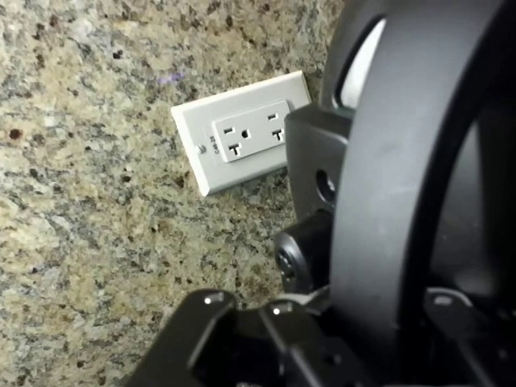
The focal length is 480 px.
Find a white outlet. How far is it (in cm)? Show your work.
Pixel: (228, 123)
Opposite edges: (235, 89), (262, 174)
Span in the image = sqrt((262 - 235)^2 + (174 - 89)^2) = 89 px
Physical span ≈ 7.1 cm
Distance from the camera = focal length * physical span / span in the image = 480 * 7.1 / 89 = 38.3 cm
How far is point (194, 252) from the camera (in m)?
0.390
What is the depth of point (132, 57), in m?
0.362
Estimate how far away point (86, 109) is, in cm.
35.1
